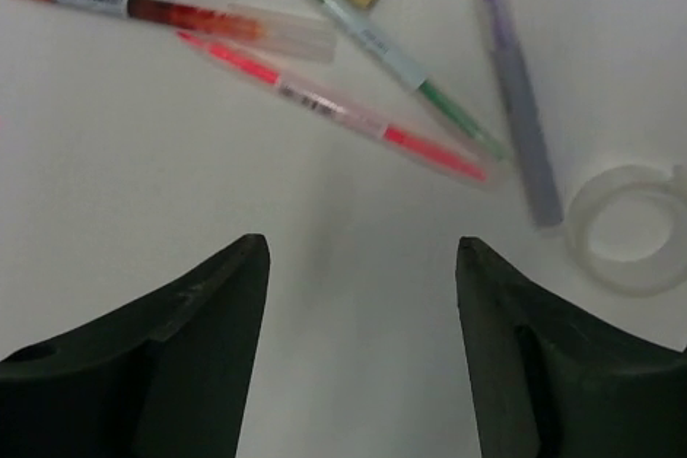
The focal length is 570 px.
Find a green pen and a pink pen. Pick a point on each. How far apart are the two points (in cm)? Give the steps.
Green pen: at (356, 24), depth ≈ 22.2 cm
Pink pen: at (292, 88), depth ≈ 23.4 cm
Difference across the image ≈ 3.5 cm
Depth difference = 23.4 − 22.2 = 1.2 cm
Straight-line distance = √(difference across the image² + depth difference²) = √(3.5² + 1.2²) = 3.7 cm
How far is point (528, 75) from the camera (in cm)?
22.1
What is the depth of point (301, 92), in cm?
23.5
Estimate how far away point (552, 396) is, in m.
0.06
